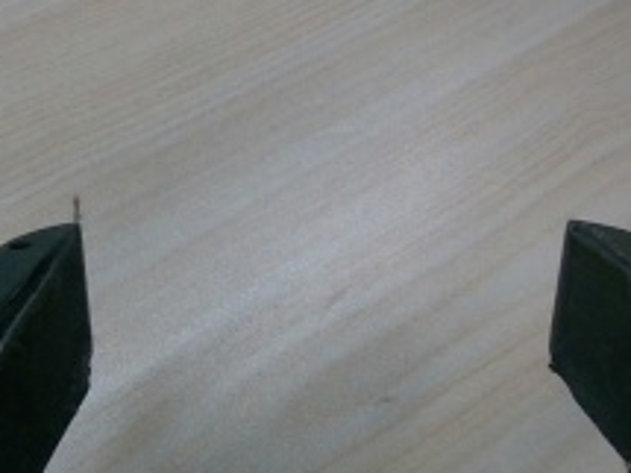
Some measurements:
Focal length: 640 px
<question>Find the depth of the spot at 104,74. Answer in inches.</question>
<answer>6 in</answer>
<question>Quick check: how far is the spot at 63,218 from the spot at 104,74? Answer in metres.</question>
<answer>0.04 m</answer>
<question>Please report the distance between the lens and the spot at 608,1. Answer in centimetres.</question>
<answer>19 cm</answer>
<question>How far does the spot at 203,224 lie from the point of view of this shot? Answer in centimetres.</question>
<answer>14 cm</answer>
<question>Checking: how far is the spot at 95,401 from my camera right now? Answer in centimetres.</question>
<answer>12 cm</answer>
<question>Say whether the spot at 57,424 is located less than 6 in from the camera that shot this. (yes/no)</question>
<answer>yes</answer>
